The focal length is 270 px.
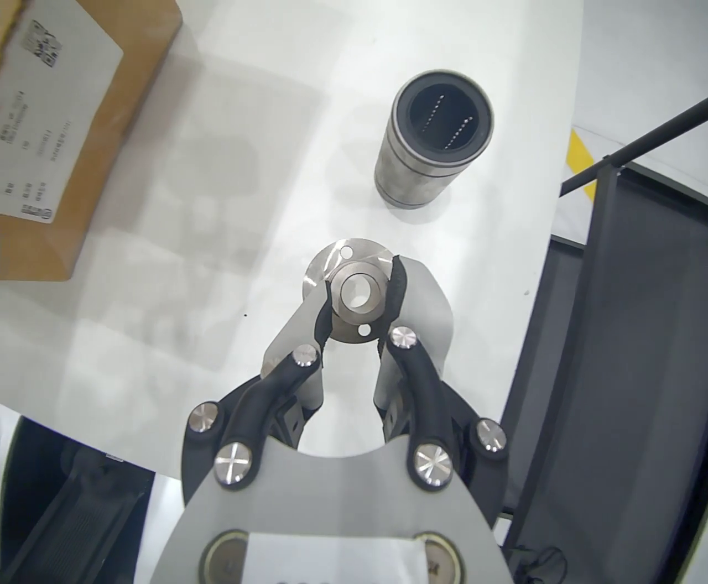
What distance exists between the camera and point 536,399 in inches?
28.62

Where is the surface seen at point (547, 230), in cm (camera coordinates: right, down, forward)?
(15.2, -3.7, 19.6)

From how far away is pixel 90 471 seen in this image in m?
0.477

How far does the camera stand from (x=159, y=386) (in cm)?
19.1

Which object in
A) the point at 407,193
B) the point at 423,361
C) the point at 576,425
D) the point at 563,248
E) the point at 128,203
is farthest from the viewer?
the point at 563,248

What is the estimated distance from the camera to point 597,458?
385 millimetres

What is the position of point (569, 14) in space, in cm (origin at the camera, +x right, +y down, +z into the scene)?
(20.0, -24.2, 20.7)

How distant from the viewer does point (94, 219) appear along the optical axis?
0.637ft

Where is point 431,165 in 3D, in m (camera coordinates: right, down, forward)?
(0.039, -0.056, 0.126)

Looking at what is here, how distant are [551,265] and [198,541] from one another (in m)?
0.979

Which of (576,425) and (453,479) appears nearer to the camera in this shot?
(453,479)

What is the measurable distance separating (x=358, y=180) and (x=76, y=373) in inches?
10.46

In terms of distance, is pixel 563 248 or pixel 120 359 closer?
pixel 120 359

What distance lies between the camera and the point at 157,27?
0.588ft

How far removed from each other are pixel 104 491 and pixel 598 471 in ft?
2.974

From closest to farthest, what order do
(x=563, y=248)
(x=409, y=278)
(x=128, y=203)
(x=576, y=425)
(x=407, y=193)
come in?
(x=409, y=278) → (x=407, y=193) → (x=128, y=203) → (x=576, y=425) → (x=563, y=248)

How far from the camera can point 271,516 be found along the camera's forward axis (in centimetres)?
5.0

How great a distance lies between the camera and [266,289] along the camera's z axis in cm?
19.4

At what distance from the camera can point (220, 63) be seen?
0.652ft

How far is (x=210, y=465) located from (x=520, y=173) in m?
0.250

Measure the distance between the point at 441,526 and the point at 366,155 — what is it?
0.675 feet

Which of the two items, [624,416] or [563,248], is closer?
[624,416]

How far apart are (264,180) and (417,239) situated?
0.122m
